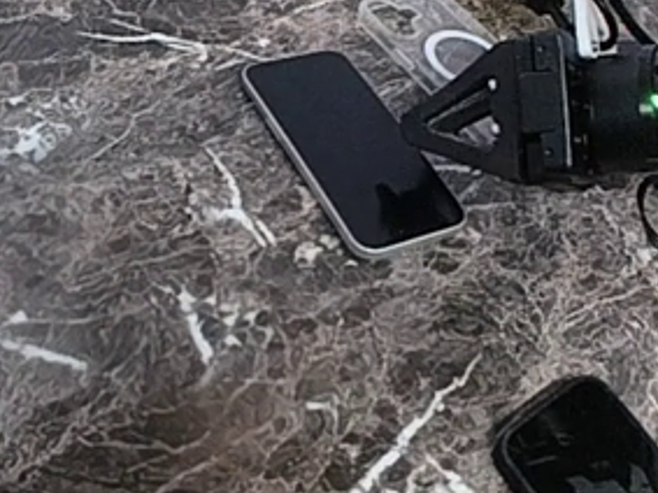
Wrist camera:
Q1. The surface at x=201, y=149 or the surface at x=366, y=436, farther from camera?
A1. the surface at x=201, y=149

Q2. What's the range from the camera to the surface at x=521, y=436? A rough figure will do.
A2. around 352 mm

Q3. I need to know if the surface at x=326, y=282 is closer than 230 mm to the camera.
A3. no

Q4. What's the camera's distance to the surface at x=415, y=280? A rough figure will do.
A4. around 401 mm

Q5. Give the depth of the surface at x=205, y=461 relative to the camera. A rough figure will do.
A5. around 323 mm

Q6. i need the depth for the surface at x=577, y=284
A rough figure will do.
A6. around 422 mm

